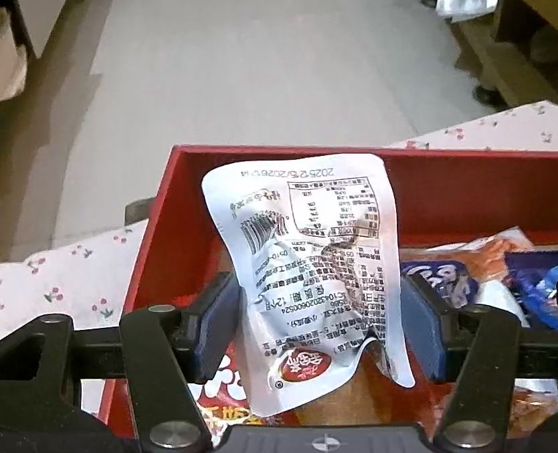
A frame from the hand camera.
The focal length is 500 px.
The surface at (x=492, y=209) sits twenty-eight centimetres from the camera.
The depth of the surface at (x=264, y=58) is ninety-nine centimetres.
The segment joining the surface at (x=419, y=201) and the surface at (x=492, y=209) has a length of five centimetres.
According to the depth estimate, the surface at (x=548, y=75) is sixty-eight centimetres from the camera.
